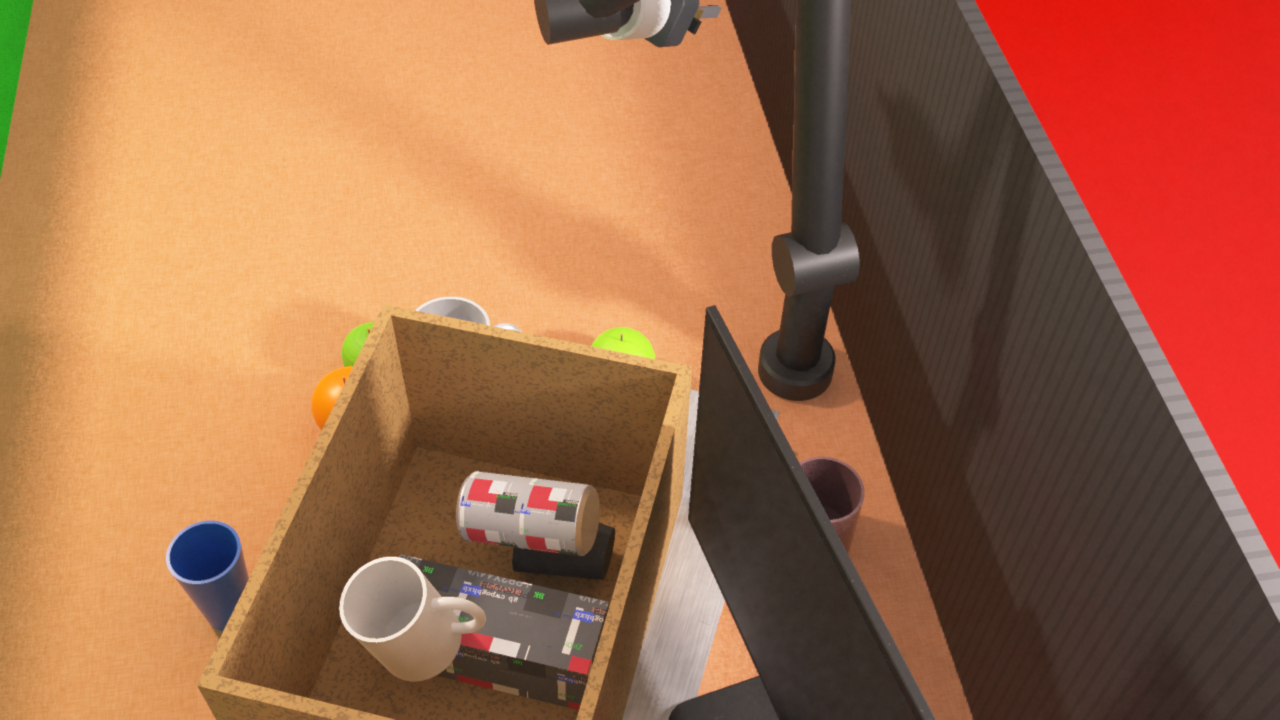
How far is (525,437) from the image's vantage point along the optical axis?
1.354 metres

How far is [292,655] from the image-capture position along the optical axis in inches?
46.18

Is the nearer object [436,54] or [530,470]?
[530,470]

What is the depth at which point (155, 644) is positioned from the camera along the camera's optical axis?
1274 millimetres

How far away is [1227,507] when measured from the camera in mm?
1009

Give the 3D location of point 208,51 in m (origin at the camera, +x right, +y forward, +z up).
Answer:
(-0.596, 1.832, 0.426)

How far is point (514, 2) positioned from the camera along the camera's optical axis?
6.274ft

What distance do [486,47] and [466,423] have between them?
699mm

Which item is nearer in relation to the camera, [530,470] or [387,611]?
[387,611]

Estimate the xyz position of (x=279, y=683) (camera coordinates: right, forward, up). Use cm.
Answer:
(-31.4, 115.5, -28.2)

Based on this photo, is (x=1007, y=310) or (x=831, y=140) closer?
(x=831, y=140)

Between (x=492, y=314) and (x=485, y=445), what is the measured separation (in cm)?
21.3

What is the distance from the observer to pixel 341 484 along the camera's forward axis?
1209mm

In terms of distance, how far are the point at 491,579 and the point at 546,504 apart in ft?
0.314

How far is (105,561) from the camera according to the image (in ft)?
4.363

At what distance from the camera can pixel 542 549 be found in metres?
1.225

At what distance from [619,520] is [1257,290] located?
1.727 meters
